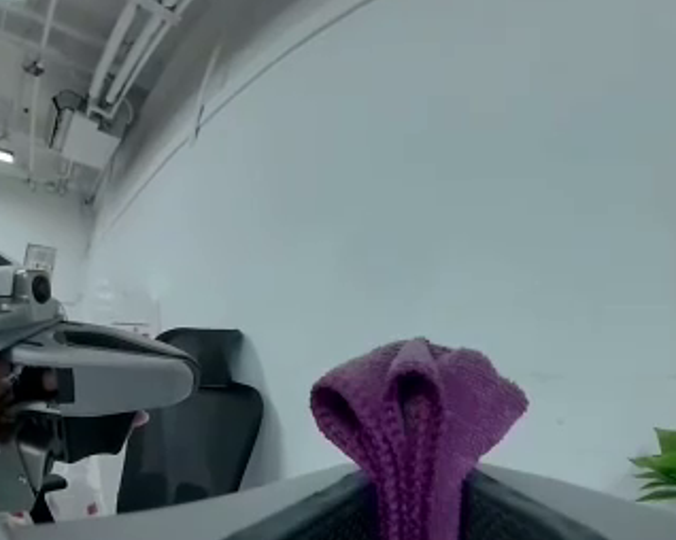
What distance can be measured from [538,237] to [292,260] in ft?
1.902

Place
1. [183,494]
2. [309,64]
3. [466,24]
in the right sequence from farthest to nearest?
[309,64]
[183,494]
[466,24]

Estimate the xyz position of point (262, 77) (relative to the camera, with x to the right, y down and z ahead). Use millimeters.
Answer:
(-334, -776, 1260)

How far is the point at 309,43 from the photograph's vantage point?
3.558 ft

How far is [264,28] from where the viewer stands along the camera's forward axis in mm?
1473

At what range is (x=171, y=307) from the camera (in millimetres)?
1392

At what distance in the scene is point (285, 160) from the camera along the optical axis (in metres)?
0.958

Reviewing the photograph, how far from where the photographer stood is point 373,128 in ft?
2.400

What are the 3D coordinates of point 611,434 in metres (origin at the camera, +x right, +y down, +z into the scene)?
(0.348, 0.218, 0.286)

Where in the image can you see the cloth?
(415, 394)

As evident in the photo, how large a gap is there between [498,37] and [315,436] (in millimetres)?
954

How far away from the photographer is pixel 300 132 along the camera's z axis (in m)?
0.941

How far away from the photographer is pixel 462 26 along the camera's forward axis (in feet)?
2.062

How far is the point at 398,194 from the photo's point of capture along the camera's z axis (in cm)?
63.3

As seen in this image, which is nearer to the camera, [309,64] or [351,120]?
[351,120]

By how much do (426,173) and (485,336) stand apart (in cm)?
33.5

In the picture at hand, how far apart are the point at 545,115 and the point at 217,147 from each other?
127.9 cm

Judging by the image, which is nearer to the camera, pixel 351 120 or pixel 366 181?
pixel 366 181
